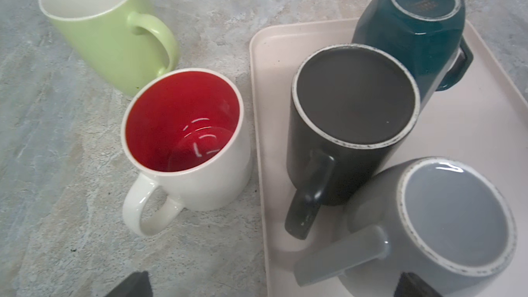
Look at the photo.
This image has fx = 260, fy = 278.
Relative distance to fingertips: is the black mug at (x=352, y=97) or the grey mug at (x=453, y=226) closer?
[1] the black mug
[2] the grey mug
2
